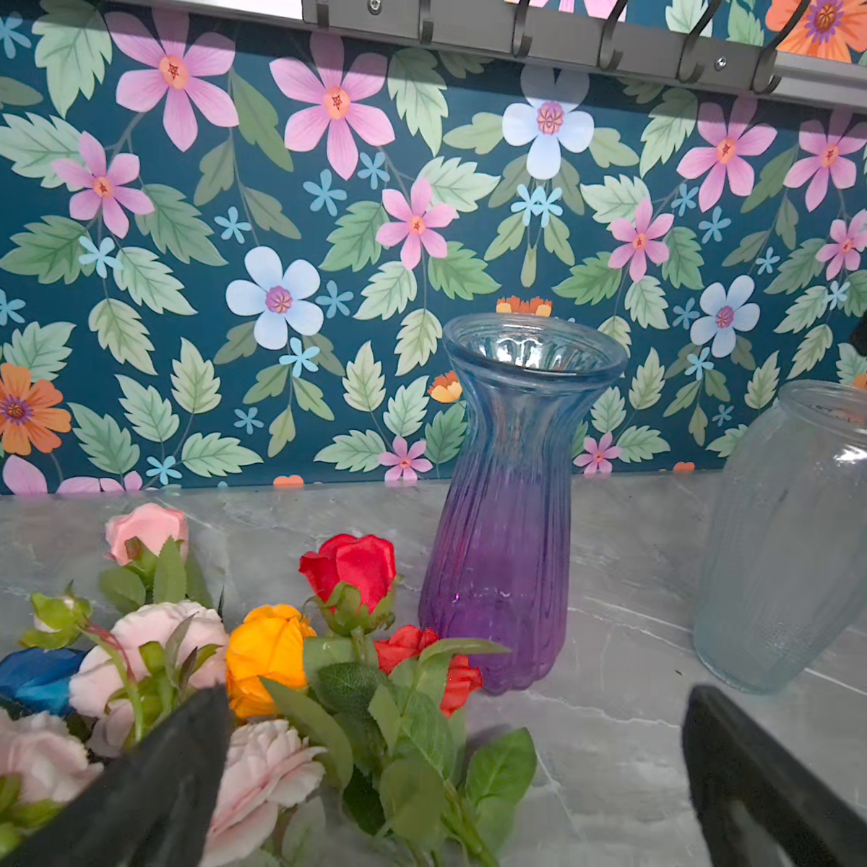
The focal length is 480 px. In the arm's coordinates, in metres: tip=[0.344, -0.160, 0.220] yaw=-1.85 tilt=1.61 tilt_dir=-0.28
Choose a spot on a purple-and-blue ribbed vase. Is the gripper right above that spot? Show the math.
Purple-and-blue ribbed vase: pixel (509, 527)
Spot straight below the gripper: below the image
Error right in the image ≈ 0.038 m
Error up in the image ≈ 0.169 m
Image right, in the arm's axes = (cos(yaw), sin(yaw)) = (cos(-1.85), sin(-1.85)) = (-0.276, -0.961)
Image up, in the arm's axes = (-sin(yaw), cos(yaw)) = (0.961, -0.276)
Move = error right × image right + error up × image up = 0.038 × (-0.276, -0.961) + 0.169 × (0.961, -0.276) = (0.152, -0.083) m
Target = tip + move = (0.344, -0.160) + (0.152, -0.083) = (0.496, -0.243) m
Length of the move = √(0.152² + (-0.083)²) = 0.173 m
Lined up (within 0.02 m)? 0.173 ≥ 0.02, so no
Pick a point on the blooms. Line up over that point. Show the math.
Blooms: pixel (261, 652)
Spot straight below the gripper: below the image
Error right in the image ≈ -0.100 m
Error up in the image ≈ 0.148 m
Image right, in the arm's axes = (cos(yaw), sin(yaw)) = (cos(-1.85), sin(-1.85)) = (-0.276, -0.961)
Image up, in the arm's axes = (-sin(yaw), cos(yaw)) = (0.961, -0.276)
Move = error right × image right + error up × image up = -0.100 × (-0.276, -0.961) + 0.148 × (0.961, -0.276) = (0.170, 0.055) m
Target = tip + move = (0.344, -0.160) + (0.170, 0.055) = (0.514, -0.105) m
Length of the move = √(0.170² + 0.055²) = 0.179 m
Lined up to begin with (within 0.02 m)? 0.179 ≥ 0.02, so no
